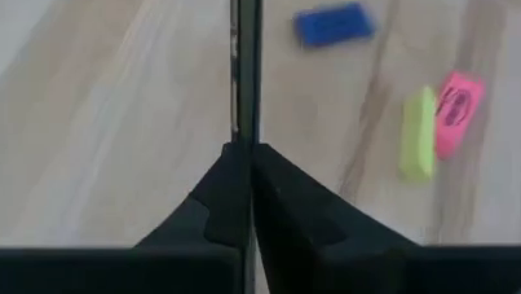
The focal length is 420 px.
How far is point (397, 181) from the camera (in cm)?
21.3
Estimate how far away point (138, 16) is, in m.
0.236
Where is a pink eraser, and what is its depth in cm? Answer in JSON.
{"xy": [463, 91], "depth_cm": 23.2}
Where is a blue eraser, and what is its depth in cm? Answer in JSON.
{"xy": [331, 23], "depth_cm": 24.1}
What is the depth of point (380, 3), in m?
0.257
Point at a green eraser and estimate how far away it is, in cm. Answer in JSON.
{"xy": [418, 158], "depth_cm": 20.6}
